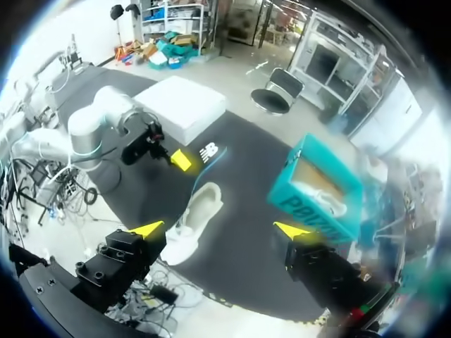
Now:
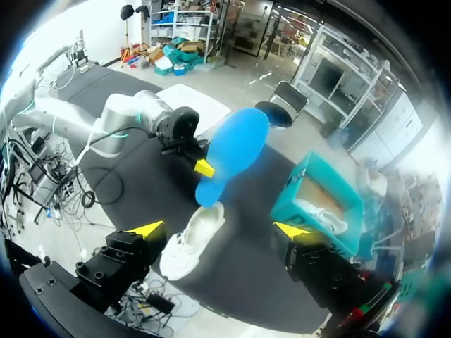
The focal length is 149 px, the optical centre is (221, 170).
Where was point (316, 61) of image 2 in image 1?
[311, 48]
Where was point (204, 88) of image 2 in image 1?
[200, 79]
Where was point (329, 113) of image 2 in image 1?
[327, 99]
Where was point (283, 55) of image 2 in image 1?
[278, 44]
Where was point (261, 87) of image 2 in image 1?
[258, 76]
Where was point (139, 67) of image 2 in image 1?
[133, 63]
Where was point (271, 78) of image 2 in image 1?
[268, 66]
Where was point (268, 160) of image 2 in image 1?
[265, 145]
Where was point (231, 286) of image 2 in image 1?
[232, 270]
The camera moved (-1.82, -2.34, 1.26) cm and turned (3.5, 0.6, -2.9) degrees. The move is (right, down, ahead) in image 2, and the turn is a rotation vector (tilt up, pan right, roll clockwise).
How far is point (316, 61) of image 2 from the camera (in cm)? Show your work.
Match in image 1: (311, 48)
Lens distortion: too large to triangulate
Depth by eye ≈ 161.2 cm
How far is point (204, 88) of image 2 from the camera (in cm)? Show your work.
Match in image 1: (200, 79)
Lens distortion: too large to triangulate
Depth by eye ≈ 227.1 cm
